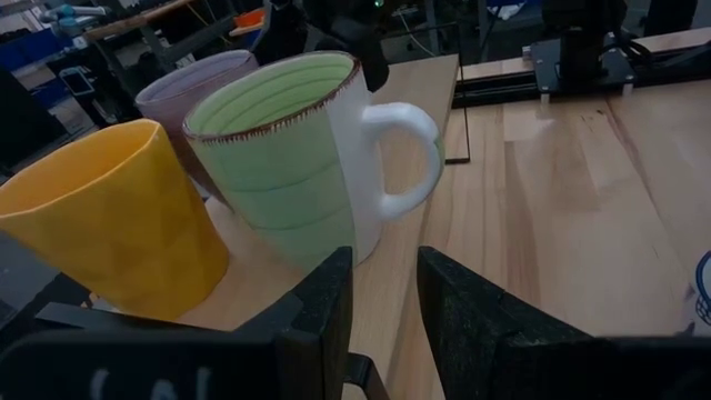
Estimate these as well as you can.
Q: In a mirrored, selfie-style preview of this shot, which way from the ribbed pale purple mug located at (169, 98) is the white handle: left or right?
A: left
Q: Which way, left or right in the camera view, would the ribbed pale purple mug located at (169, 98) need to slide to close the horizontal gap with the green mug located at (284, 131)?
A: right
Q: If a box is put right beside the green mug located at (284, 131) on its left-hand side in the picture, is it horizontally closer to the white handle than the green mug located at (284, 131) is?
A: no
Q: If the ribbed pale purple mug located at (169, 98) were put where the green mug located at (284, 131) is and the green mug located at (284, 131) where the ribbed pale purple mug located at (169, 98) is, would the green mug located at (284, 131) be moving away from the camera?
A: yes
